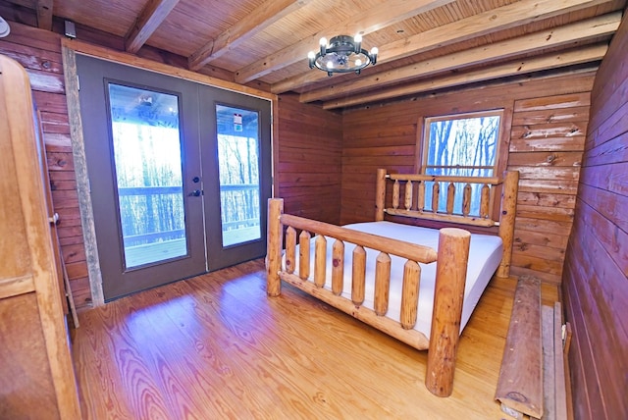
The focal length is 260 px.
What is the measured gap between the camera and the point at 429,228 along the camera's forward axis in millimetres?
3420

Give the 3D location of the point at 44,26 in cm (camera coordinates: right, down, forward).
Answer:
(-185, -126, 182)

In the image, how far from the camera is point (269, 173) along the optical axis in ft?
10.9

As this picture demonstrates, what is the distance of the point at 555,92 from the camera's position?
2.54 metres

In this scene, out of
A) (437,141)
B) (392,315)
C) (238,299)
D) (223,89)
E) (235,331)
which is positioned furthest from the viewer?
(437,141)

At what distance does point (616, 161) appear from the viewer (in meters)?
1.33

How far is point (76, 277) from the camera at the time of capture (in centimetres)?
212

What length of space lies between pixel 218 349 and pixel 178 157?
1.77 m

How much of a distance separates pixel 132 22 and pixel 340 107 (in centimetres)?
265

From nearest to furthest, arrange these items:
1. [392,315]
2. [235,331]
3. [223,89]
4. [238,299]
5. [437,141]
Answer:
[392,315] < [235,331] < [238,299] < [223,89] < [437,141]

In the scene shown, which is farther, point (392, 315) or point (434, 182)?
point (434, 182)

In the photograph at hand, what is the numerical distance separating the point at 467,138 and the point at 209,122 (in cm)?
291

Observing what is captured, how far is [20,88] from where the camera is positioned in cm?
73

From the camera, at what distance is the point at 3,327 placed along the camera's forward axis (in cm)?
76

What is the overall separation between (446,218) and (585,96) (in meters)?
1.61

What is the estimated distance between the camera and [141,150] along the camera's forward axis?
235cm

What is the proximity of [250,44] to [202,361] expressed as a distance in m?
2.42

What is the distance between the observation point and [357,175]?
13.6ft

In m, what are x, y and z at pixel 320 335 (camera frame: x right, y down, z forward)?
(0.04, 0.88, 1.86)

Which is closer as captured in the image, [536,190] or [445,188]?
[536,190]

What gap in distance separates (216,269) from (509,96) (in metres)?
3.64

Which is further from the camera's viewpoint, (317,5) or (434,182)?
(434,182)

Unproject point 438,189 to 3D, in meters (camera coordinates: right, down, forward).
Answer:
(1.48, -0.24, 3.16)
